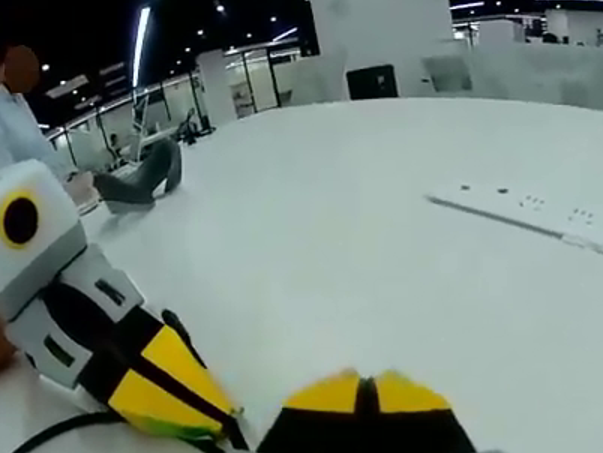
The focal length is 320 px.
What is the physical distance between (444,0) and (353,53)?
1.117 metres

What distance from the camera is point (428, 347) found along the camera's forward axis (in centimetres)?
12.6

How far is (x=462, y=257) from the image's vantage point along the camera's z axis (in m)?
0.173

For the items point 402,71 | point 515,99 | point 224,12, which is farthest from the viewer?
point 224,12

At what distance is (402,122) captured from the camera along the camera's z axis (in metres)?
0.576

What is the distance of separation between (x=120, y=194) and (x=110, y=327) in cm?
36.2

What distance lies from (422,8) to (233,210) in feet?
9.529

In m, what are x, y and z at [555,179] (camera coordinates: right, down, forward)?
(0.234, -0.045, 0.223)

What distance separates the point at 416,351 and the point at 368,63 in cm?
281.7

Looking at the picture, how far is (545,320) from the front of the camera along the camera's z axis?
11.1 centimetres

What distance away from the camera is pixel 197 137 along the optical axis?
1.280m

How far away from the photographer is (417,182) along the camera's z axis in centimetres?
29.0

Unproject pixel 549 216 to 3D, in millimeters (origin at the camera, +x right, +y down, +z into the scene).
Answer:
(176, -7, 176)

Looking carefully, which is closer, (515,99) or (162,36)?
(515,99)

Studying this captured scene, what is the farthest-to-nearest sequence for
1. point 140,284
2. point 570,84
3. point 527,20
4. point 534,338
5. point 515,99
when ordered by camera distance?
point 527,20 > point 515,99 > point 570,84 > point 140,284 > point 534,338

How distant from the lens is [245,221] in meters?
0.312

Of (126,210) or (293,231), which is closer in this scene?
(293,231)

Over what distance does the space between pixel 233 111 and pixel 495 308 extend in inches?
240.71

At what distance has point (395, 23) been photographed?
215.6cm

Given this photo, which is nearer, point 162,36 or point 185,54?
point 162,36

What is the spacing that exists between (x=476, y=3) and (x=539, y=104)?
5.562 metres

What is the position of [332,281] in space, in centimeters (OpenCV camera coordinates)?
(1.8, 3.4, 19.1)

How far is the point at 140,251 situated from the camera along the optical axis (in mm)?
319
